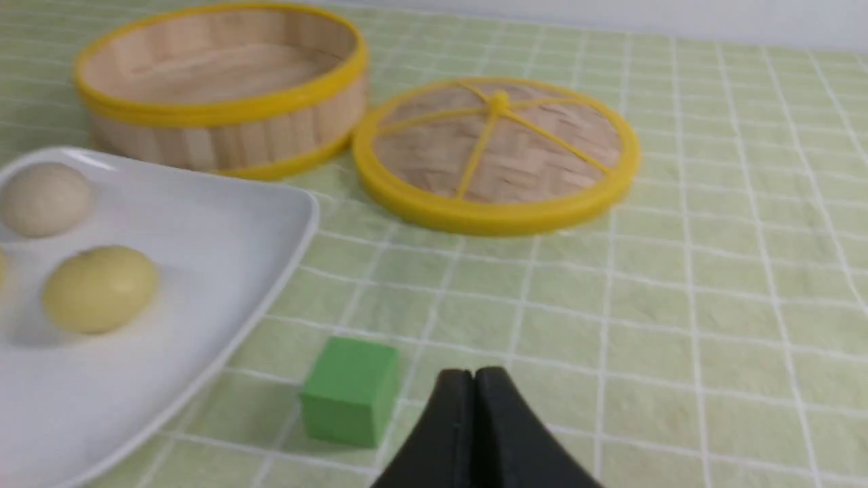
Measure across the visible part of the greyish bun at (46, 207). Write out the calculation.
Real span ≈ 4.7 cm
Endpoints: (46, 162), (46, 236)
Apparent span = 236 - 162 = 74 px
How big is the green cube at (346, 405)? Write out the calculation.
Real span ≈ 4.7 cm
Endpoints: (339, 443), (359, 340)
Apparent span = √((359 - 339)² + (443 - 340)²) = 105 px
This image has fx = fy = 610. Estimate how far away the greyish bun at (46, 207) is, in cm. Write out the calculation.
Depth = focal length × real span / apparent span = 610 × 4.7 / 74 = 38.7 cm
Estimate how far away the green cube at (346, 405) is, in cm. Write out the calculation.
Depth = focal length × real span / apparent span = 610 × 4.7 / 105 = 27.3 cm
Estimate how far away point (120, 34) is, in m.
0.509
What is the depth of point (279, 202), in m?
0.406
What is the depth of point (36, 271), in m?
0.369
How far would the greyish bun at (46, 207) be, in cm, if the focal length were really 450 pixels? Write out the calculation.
Depth = focal length × real span / apparent span = 450 × 4.7 / 74 = 28.6 cm
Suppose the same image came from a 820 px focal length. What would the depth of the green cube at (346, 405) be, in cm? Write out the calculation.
Depth = focal length × real span / apparent span = 820 × 4.7 / 105 = 36.7 cm
